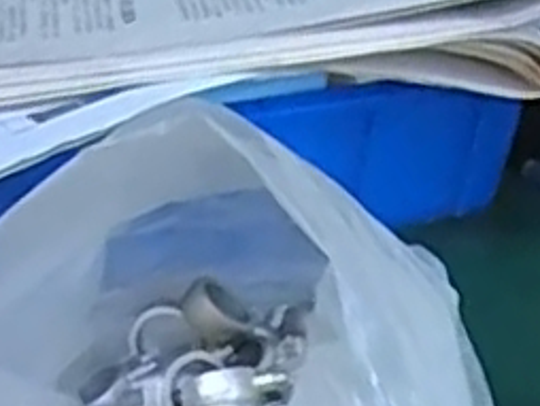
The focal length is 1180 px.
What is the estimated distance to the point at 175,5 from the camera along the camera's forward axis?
1.514 feet

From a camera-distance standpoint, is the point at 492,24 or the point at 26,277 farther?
the point at 492,24

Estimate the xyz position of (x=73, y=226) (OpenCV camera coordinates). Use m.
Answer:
(-0.055, 0.007, 0.332)

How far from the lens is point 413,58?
1.471ft

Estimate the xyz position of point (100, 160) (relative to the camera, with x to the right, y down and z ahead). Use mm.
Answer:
(-45, -11, 311)

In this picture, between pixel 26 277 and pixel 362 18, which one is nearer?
pixel 26 277

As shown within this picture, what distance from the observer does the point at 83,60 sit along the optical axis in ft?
1.431

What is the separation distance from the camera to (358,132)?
491 millimetres

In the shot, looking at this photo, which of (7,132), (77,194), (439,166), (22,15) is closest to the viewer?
(77,194)

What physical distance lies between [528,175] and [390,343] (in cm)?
31.5

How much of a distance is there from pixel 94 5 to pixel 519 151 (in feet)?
0.735

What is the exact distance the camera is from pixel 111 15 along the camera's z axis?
1.507 feet

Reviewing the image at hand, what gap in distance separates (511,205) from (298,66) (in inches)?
6.79

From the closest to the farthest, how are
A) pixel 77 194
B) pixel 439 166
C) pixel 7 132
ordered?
pixel 77 194 < pixel 7 132 < pixel 439 166

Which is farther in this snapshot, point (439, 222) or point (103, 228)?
point (439, 222)

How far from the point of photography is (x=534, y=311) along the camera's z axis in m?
0.548

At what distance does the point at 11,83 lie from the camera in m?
0.429

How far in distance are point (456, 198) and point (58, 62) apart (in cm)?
19.9

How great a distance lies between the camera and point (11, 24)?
0.455 meters

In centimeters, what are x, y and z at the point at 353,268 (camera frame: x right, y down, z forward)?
(2.0, 1.6, 28.6)

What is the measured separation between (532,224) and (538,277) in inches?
1.05

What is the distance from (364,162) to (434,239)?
0.233 feet

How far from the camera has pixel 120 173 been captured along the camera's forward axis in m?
0.319
